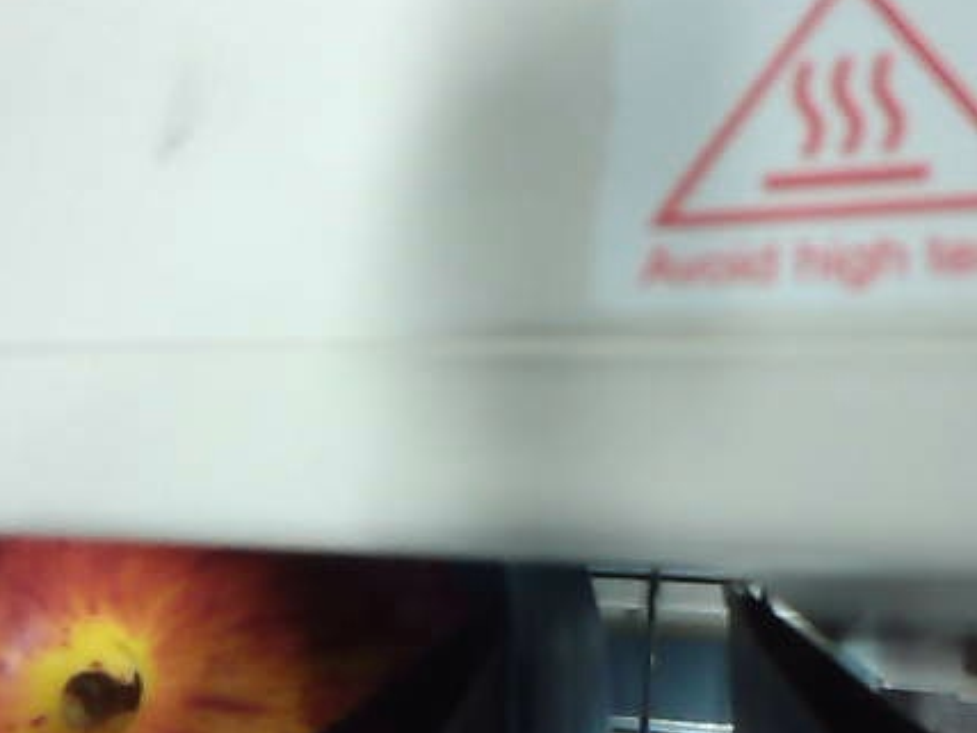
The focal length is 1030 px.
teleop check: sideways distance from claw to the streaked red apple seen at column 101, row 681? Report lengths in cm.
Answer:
left 6.8
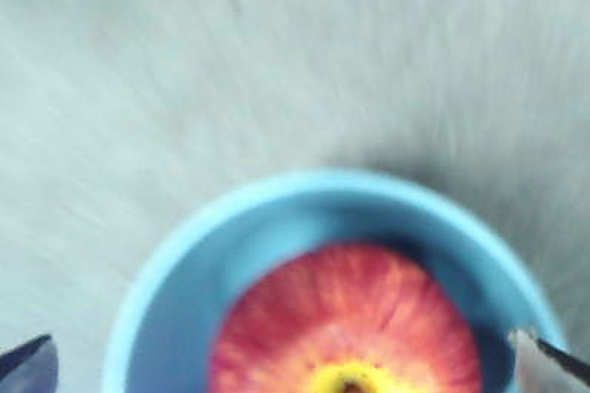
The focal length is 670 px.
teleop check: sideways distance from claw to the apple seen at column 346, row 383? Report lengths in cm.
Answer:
right 1.2
